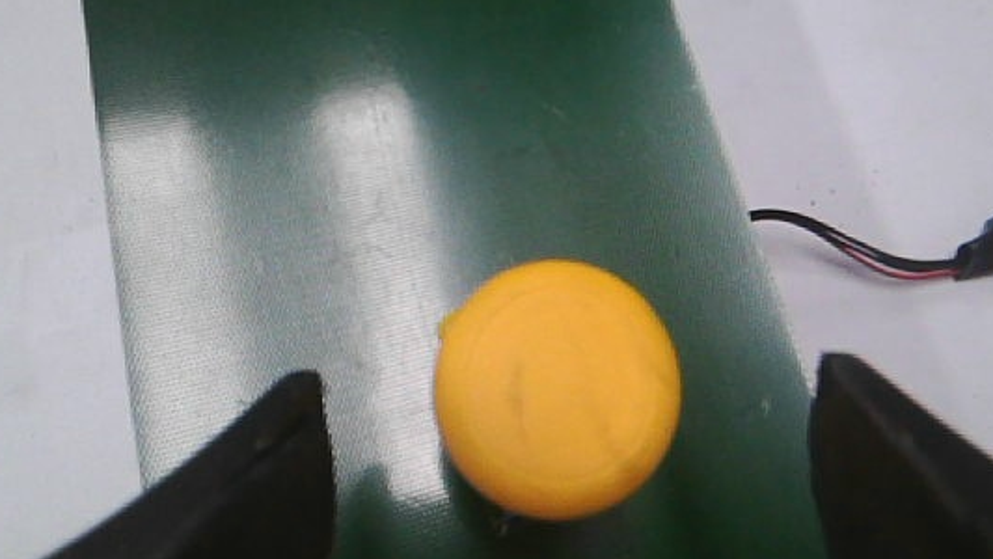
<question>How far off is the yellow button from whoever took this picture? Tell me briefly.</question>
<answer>141 mm or so.</answer>
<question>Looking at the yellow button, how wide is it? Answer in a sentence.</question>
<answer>It measures about 40 mm.</answer>
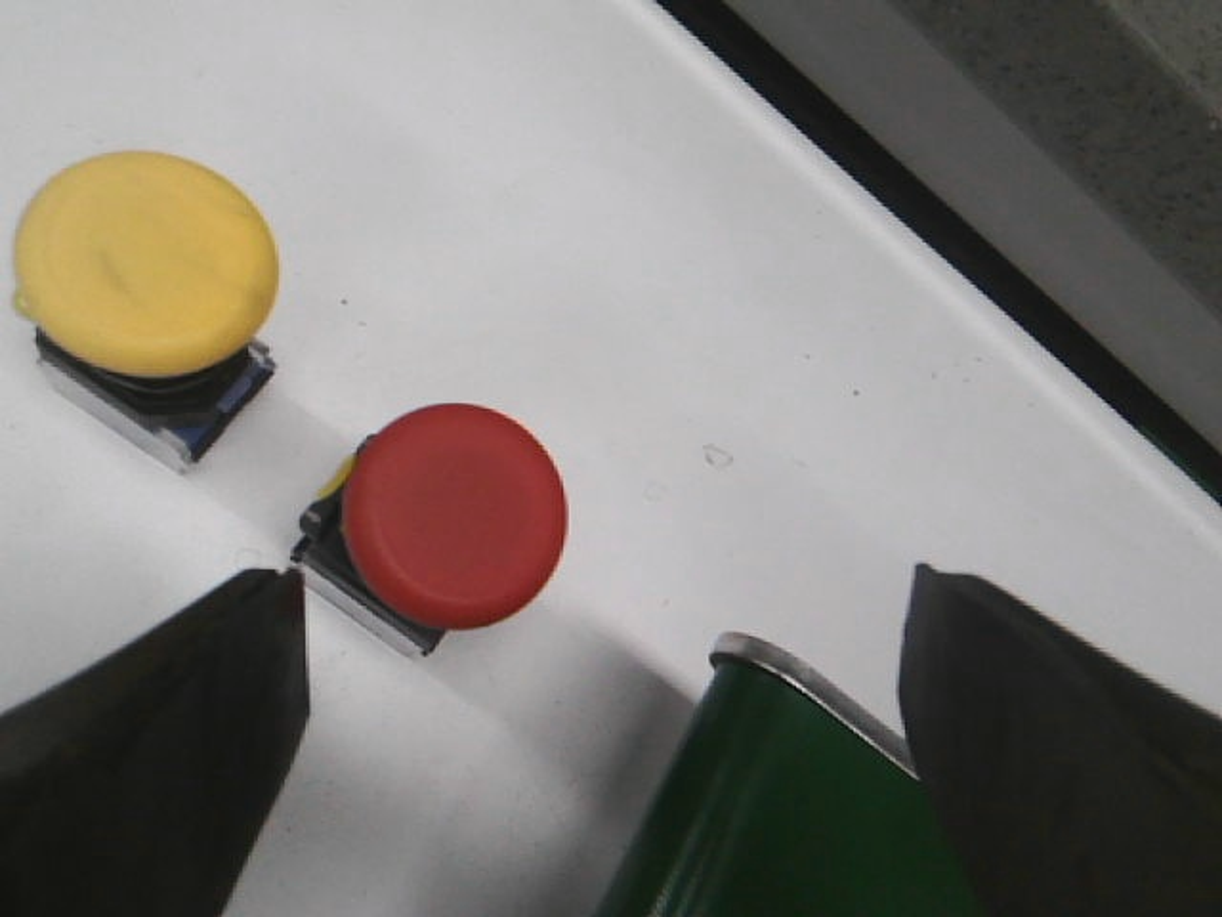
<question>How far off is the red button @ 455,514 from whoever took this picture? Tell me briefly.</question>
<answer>160 mm or so.</answer>
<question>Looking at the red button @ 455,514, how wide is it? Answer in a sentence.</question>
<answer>It measures about 39 mm.</answer>
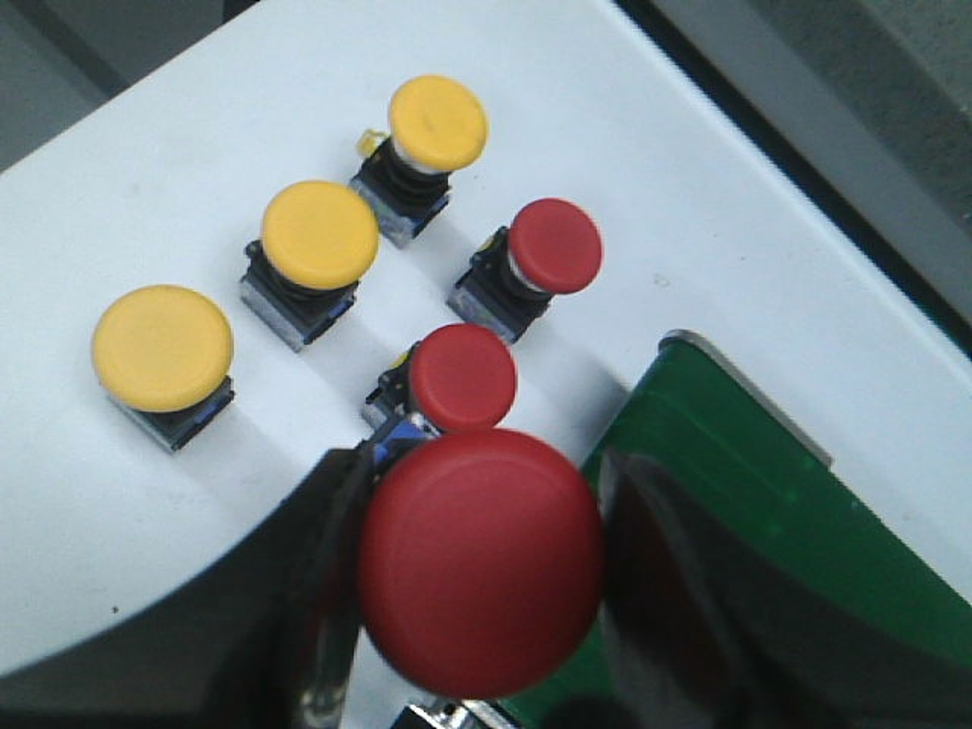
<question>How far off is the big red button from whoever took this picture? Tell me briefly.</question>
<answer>105 mm or so.</answer>
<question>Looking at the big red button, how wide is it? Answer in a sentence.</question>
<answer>It measures about 35 mm.</answer>
